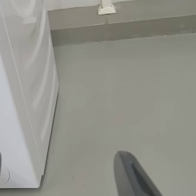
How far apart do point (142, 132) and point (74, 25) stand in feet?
1.986

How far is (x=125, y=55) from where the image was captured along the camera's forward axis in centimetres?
108.7

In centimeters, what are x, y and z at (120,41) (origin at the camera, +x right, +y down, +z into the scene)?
(8.8, -22.1, 118.7)

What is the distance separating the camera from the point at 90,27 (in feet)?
3.827

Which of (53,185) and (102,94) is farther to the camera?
(102,94)

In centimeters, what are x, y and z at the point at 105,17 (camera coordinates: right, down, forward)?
(2.7, -32.7, 121.6)

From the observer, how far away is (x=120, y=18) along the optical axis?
1196 mm

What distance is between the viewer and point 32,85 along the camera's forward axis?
0.579 metres

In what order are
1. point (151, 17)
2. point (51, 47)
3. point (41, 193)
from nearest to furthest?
point (41, 193), point (51, 47), point (151, 17)

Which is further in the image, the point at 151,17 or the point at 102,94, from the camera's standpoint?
the point at 151,17

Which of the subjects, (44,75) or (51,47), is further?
(51,47)

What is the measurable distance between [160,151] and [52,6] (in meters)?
0.871

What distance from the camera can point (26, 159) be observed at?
0.538 meters

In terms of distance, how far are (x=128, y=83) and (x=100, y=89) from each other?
0.291ft

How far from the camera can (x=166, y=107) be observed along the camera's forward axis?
817mm

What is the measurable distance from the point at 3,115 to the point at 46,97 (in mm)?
242

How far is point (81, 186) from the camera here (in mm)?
614

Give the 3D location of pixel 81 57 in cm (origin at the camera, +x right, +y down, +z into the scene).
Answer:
(-6.3, -15.3, 110.7)

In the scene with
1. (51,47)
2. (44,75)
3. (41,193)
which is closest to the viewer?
(41,193)

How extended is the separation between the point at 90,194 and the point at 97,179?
0.042 m

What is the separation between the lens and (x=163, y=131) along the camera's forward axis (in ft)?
2.430

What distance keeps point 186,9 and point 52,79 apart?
0.672 metres

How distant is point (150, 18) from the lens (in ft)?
3.827
